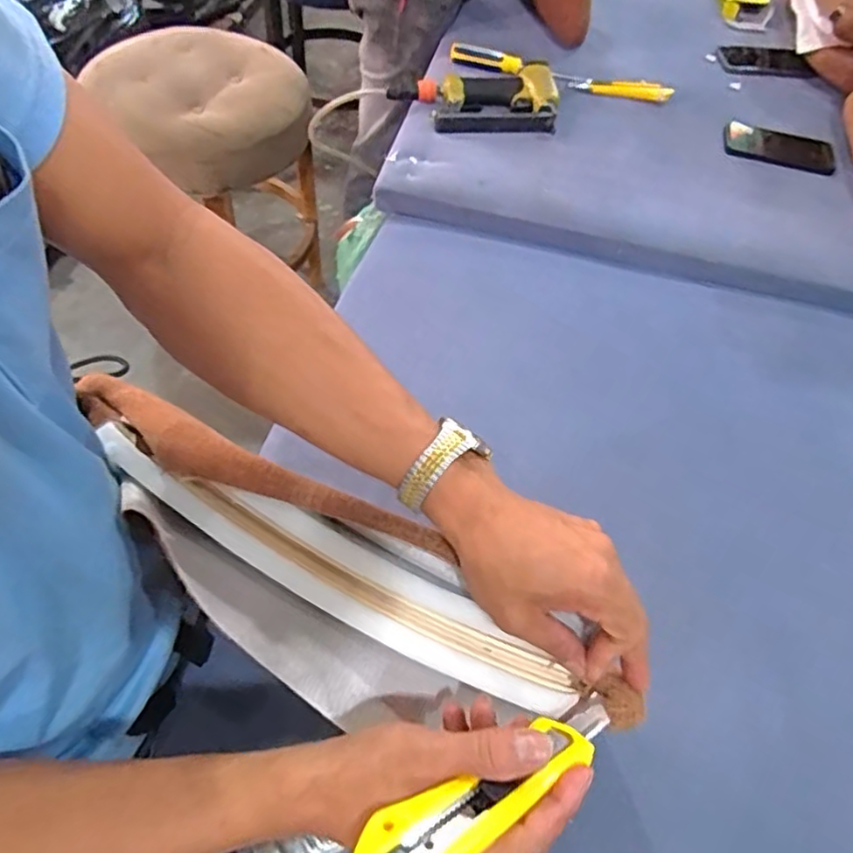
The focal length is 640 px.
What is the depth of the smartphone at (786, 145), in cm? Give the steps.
Edges: (723, 135), (835, 161)
Real span parallel to the image plane: about 17.8 cm
Span in the image = sqrt((835 - 723)^2 + (161 - 135)^2) = 115 px
Depth = focal length * real span / span in the image = 640 * 17.8 / 115 = 99.1 cm
